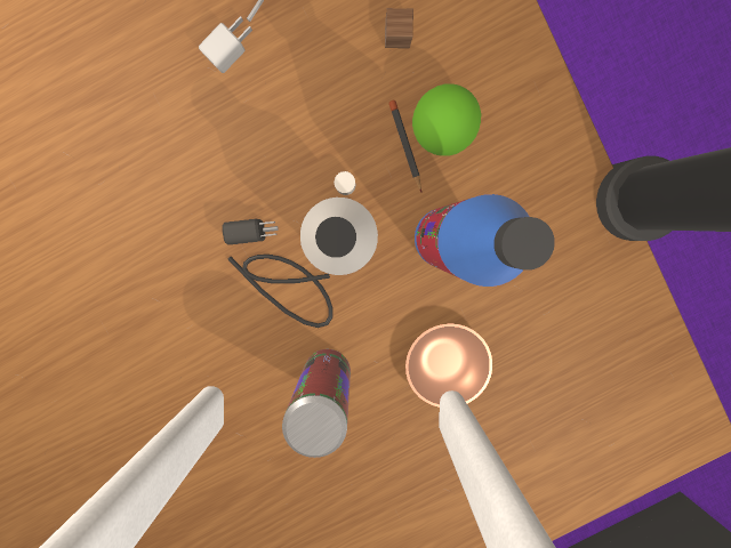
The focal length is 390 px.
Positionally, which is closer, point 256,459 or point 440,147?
point 440,147

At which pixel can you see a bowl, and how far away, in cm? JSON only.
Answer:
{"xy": [448, 363], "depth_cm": 44.2}

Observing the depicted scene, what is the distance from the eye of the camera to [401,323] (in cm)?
44.0

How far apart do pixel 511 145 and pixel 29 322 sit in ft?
1.87

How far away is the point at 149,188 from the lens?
0.42 meters

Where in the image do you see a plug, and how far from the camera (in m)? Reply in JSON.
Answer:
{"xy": [246, 231], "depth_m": 0.394}

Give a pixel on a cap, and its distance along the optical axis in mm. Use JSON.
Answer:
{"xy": [345, 183], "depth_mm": 398}

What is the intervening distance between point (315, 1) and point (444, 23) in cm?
13.7

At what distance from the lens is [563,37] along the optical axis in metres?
1.30

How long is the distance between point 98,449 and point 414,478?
14.62 inches

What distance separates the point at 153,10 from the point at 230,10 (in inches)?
3.11

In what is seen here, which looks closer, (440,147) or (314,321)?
(440,147)

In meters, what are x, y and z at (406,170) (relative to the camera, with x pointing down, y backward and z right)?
(-0.113, -0.422, 0.044)

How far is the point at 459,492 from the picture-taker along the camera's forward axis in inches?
18.25

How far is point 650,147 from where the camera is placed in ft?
4.41

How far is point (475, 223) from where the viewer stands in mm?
256

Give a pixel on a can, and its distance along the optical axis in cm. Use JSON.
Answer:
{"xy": [319, 405], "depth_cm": 30.9}

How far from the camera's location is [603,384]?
45.2 centimetres

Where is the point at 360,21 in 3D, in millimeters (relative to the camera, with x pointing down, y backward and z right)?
(-265, -404, -5)

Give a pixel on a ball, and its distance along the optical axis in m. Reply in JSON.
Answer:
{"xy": [447, 120], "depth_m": 0.353}

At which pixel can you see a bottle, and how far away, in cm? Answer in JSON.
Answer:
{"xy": [480, 240], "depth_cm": 24.8}

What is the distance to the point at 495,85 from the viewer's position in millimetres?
413

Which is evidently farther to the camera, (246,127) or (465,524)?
(465,524)
